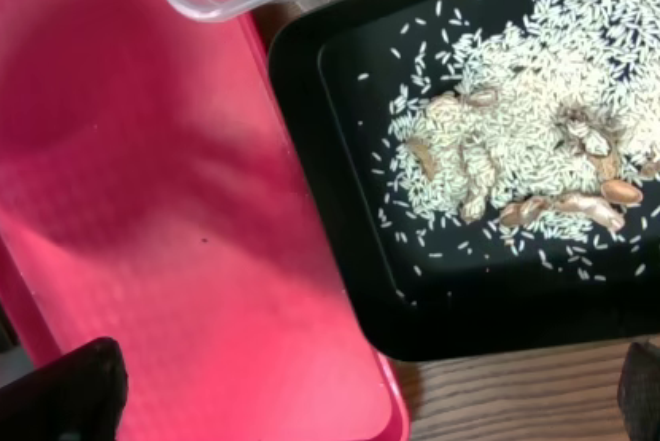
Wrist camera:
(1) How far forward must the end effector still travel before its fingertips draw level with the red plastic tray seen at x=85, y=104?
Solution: 25.5 cm ahead.
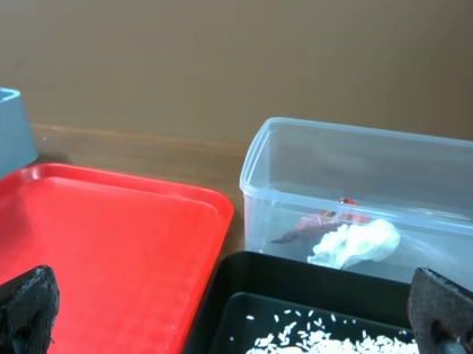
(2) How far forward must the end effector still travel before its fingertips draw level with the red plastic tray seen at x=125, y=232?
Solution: 25.3 cm ahead.
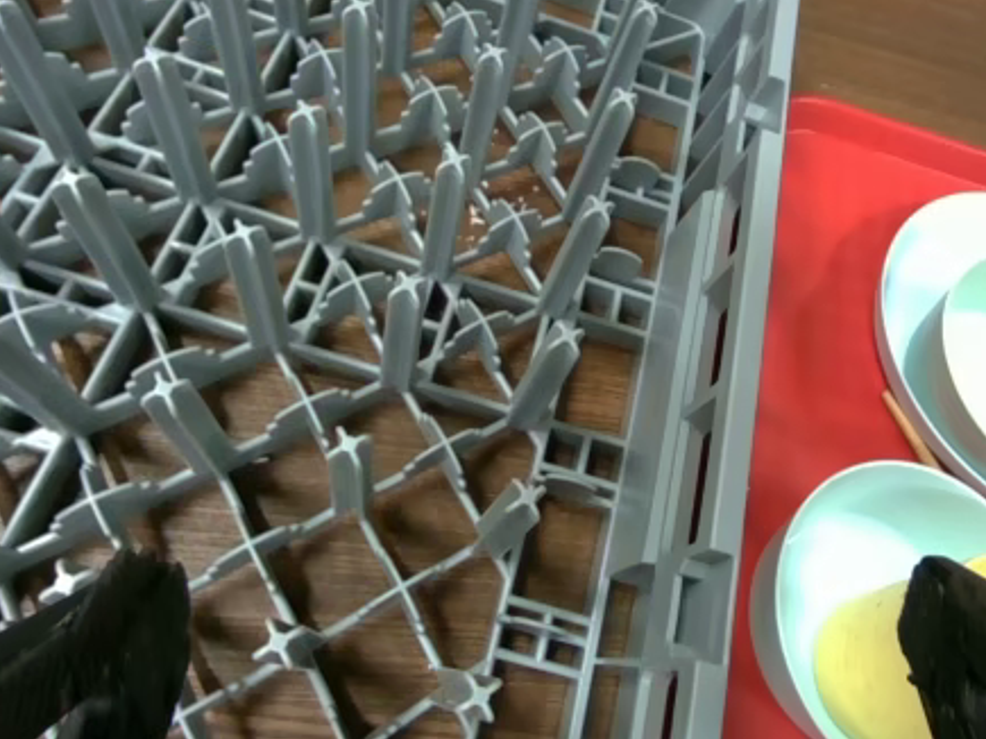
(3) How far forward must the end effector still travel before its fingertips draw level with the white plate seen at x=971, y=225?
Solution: 32.0 cm ahead.
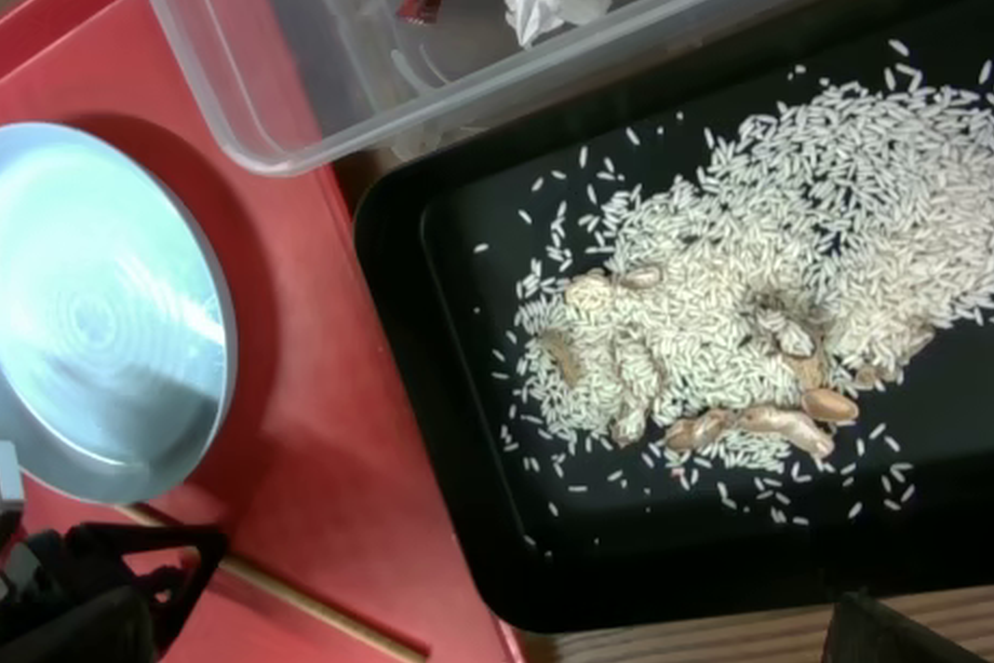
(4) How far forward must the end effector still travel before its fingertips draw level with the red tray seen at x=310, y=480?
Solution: 21.2 cm ahead.
